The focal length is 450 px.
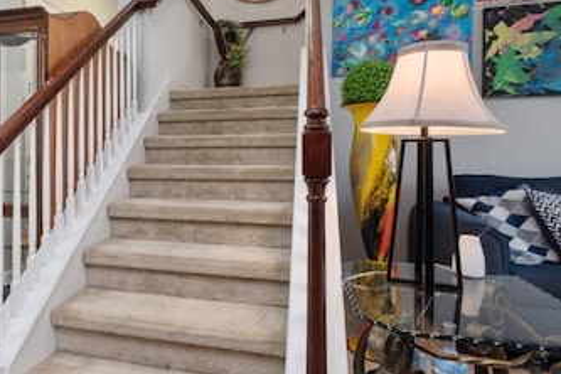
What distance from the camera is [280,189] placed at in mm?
2319

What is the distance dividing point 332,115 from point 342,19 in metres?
0.69

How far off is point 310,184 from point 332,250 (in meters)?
0.52

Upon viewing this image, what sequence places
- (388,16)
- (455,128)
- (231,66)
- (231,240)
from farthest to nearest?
1. (231,66)
2. (388,16)
3. (231,240)
4. (455,128)

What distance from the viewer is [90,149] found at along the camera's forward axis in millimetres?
2134

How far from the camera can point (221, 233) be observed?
210 centimetres

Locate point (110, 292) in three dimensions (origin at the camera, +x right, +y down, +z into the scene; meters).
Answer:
(-0.75, 0.46, 1.89)

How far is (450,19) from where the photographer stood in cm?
321

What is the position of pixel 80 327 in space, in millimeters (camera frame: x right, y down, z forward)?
(-777, 541, 1662)

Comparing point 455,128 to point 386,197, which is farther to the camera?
point 386,197

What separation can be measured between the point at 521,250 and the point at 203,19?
2.89m

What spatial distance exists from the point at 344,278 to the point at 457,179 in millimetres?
1489

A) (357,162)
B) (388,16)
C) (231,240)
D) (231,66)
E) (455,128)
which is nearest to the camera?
(455,128)

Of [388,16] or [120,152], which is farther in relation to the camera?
[388,16]

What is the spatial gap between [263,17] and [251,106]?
1603 millimetres

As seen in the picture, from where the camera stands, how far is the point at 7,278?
108 inches

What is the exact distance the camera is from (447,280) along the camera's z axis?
1.87m

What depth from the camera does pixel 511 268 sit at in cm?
247

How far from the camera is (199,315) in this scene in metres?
1.73

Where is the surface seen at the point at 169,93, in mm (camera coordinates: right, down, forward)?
(-829, -694, 3166)

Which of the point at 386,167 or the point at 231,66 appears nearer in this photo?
the point at 386,167

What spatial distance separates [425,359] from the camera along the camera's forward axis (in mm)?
1686

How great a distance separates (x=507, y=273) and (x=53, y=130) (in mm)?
2291
